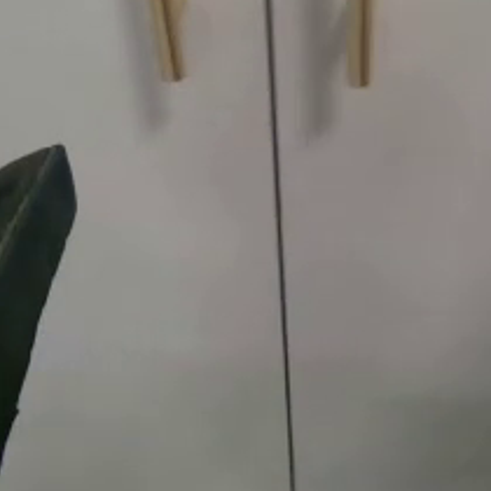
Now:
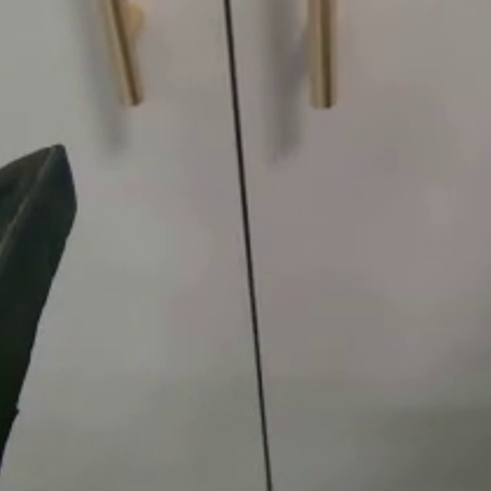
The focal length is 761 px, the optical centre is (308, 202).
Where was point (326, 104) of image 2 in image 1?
[361, 83]
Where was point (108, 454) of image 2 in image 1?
[131, 431]
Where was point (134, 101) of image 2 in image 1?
[175, 78]
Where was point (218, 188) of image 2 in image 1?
[251, 166]
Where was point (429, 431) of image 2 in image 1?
[446, 415]
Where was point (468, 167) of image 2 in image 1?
out of view
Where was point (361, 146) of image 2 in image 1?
[391, 127]
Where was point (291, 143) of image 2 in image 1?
[323, 123]
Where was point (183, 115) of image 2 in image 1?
[220, 93]
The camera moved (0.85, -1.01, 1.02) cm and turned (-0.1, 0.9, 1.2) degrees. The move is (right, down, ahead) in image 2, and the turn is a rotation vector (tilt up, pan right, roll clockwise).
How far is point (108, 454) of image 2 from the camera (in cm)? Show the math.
Same point in image 1: (131, 431)
Lens distortion: small
With the camera's turn undone = (131, 431) rotated by (0.1, -0.9, -1.2) degrees = (123, 434)
Disparity in y = 434 − 454 = -20 px
Pixels from centre = 434 − 202 = 232 px
Depth = (focal length × move down − pixels from centre × move ahead) ÷ disparity = (761 × (-1.01) − 232 × 1.02) ÷ (-20) = (-768.61 − 236.64) ÷ (-20) = -1005.25 ÷ (-20) = 50.3 cm
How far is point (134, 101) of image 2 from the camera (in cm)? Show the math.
Same point in image 1: (175, 78)
Lens distortion: small
With the camera's turn undone = (175, 78) rotated by (0.1, -0.9, -1.2) degrees = (160, 79)
Disparity in x = 160 − 134 = 26 px
Pixels from centre = 160 − 308 = -148 px
Depth = (focal length × move right − pixels from centre × move ahead) ÷ disparity = (761 × 0.85 − (-148) × 1.02) ÷ 26 = (646.85 − (-150.96)) ÷ 26 = 797.81 ÷ 26 = 30.7 cm
